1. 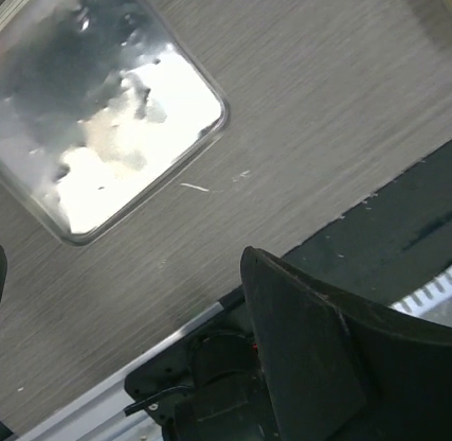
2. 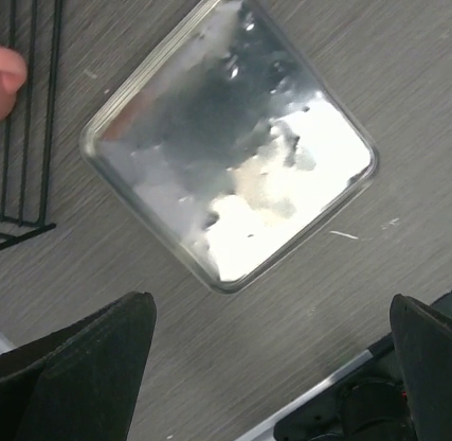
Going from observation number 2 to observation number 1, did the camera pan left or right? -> right
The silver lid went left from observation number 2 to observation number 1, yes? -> yes
